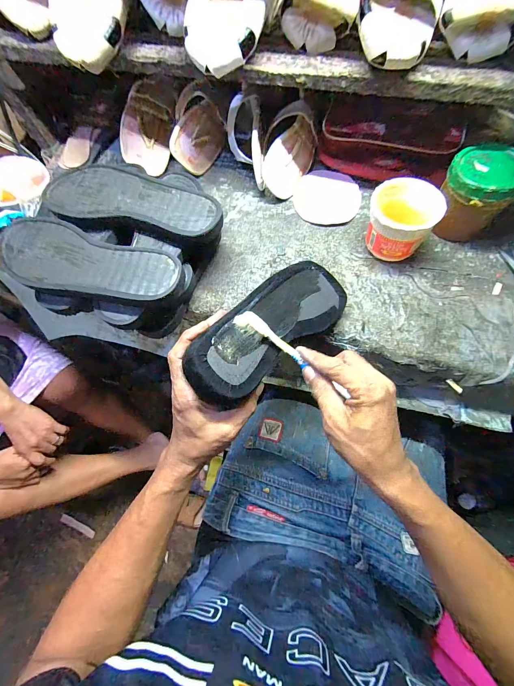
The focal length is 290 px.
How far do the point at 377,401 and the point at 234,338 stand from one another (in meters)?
0.149

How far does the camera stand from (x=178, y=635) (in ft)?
0.769

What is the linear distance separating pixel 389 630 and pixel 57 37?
0.782m

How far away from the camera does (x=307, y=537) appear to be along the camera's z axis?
44.6cm

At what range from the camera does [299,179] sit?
20.27 inches

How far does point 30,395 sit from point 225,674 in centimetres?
60.8

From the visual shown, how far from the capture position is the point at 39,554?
3.500 feet

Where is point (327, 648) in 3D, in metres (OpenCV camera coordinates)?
(0.062, 0.270, 0.261)

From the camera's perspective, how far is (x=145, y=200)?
407mm

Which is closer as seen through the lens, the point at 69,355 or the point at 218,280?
the point at 218,280

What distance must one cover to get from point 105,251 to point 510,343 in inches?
21.76

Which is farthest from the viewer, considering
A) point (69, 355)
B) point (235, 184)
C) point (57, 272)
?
point (69, 355)

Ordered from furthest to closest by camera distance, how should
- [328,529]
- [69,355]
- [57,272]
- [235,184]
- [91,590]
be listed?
1. [69,355]
2. [235,184]
3. [328,529]
4. [57,272]
5. [91,590]

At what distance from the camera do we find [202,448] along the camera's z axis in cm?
31.1

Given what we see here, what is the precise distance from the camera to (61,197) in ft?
1.353

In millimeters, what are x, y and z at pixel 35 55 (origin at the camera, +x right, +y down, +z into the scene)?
(-330, -427, 438)

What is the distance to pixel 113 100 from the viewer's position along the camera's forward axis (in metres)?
0.604

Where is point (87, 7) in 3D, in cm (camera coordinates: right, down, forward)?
(-20.9, -41.3, 36.3)

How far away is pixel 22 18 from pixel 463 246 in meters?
0.723

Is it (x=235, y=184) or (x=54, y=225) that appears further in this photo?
(x=235, y=184)

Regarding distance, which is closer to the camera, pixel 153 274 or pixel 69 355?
pixel 153 274

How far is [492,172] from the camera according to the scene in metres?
0.382

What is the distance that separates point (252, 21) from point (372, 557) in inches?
28.26
